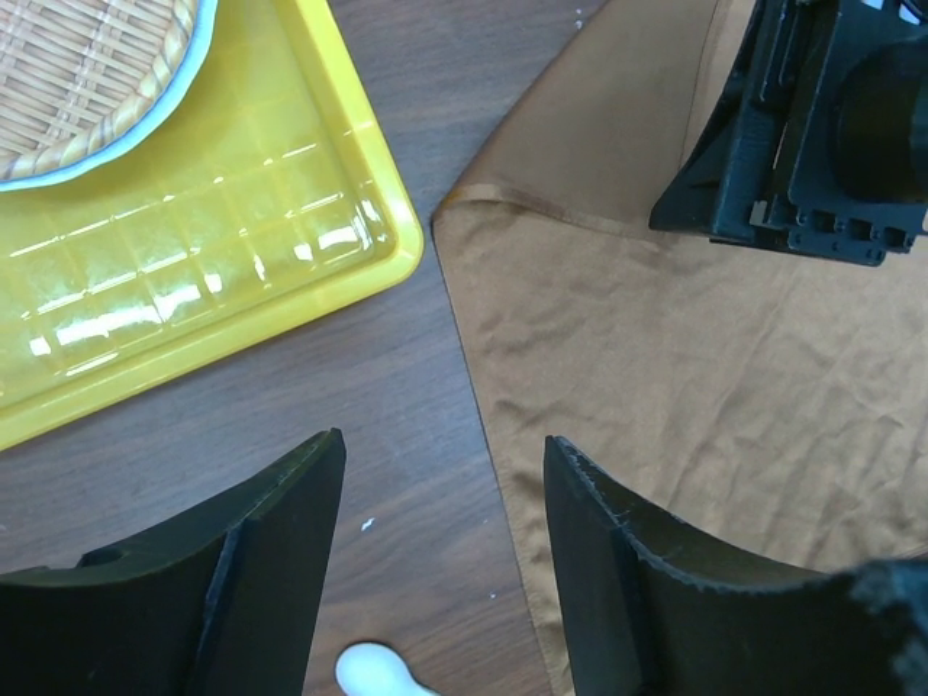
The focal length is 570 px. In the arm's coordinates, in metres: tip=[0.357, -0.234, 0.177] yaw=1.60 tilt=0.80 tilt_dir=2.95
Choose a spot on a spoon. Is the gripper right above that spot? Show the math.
Spoon: pixel (369, 667)
Spot straight below the gripper: (388, 378)
Gap right in the picture ≈ -0.012 m
Gap up in the picture ≈ -0.162 m
Picture right, in the arm's axes = (cos(yaw), sin(yaw)) = (cos(1.60), sin(1.60)) = (-0.029, 1.000)
Picture up, in the arm's axes = (-sin(yaw), cos(yaw)) = (-1.000, -0.029)
Move = gap right * picture right + gap up * picture up = -0.012 * (-0.029, 1.000) + (-0.162) * (-1.000, -0.029) = (0.162, -0.007) m
Target = tip + move = (0.357, -0.234) + (0.162, -0.007) = (0.519, -0.241) m
Distance to move = sqrt(0.162^2 + (-0.007)^2) = 0.162 m
Lined up (within 0.02 m)? 0.162 >= 0.02, so no
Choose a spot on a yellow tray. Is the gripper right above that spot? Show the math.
Yellow tray: pixel (258, 216)
Spot straight below the gripper: (388, 378)
Gap right in the picture ≈ -0.064 m
Gap up in the picture ≈ 0.083 m
Picture right, in the arm's axes = (cos(yaw), sin(yaw)) = (cos(1.60), sin(1.60)) = (-0.029, 1.000)
Picture up, in the arm's axes = (-sin(yaw), cos(yaw)) = (-1.000, -0.029)
Move = gap right * picture right + gap up * picture up = -0.064 * (-0.029, 1.000) + 0.083 * (-1.000, -0.029) = (-0.081, -0.066) m
Target = tip + move = (0.357, -0.234) + (-0.081, -0.066) = (0.276, -0.300) m
Distance to move = sqrt((-0.081)^2 + (-0.066)^2) = 0.104 m
Lined up (within 0.02 m)? 0.104 >= 0.02, so no
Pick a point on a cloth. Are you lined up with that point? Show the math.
Cloth: pixel (746, 384)
Spot straight below the gripper: (388, 378)
Gap right in the picture ≈ 0.228 m
Gap up in the picture ≈ -0.010 m
Picture right, in the arm's axes = (cos(yaw), sin(yaw)) = (cos(1.60), sin(1.60)) = (-0.029, 1.000)
Picture up, in the arm's axes = (-sin(yaw), cos(yaw)) = (-1.000, -0.029)
Move = gap right * picture right + gap up * picture up = 0.228 * (-0.029, 1.000) + (-0.010) * (-1.000, -0.029) = (0.003, 0.228) m
Target = tip + move = (0.357, -0.234) + (0.003, 0.228) = (0.360, -0.006) m
Distance to move = sqrt(0.003^2 + 0.228^2) = 0.228 m
Lined up (within 0.02 m)? 0.228 >= 0.02, so no
